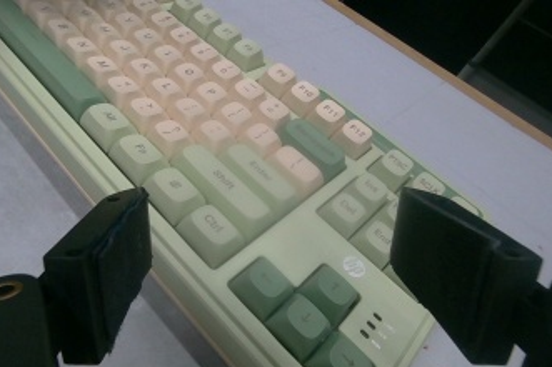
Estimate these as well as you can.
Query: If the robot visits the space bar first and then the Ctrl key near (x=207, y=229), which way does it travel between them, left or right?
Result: right
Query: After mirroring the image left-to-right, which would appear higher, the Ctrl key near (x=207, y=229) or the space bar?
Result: the space bar
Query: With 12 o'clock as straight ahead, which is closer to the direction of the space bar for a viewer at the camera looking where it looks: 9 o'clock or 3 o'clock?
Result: 9 o'clock
